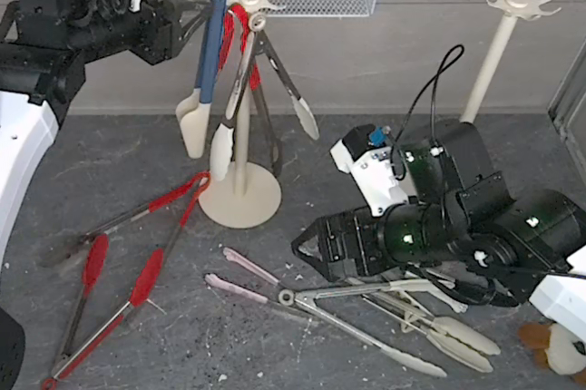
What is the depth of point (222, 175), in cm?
90.2
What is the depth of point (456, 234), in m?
0.55
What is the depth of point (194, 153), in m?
0.95
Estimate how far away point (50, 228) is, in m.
1.07
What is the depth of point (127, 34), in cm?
69.4
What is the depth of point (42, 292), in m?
1.00
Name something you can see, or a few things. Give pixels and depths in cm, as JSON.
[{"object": "red silicone tip tongs", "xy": [148, 277], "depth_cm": 94.7}]
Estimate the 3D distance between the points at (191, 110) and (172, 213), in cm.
24.5
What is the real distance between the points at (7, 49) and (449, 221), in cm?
42.1
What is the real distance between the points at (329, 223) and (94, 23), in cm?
31.0
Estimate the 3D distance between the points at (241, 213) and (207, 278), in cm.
14.5
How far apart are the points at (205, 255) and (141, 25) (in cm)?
44.9
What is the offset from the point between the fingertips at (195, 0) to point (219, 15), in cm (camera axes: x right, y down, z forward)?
2.8, 1.3, 2.1
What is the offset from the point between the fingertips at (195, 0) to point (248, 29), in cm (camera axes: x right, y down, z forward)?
6.2, 3.2, 0.8
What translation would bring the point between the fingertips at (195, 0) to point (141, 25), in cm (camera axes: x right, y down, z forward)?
-5.6, 4.6, -7.4
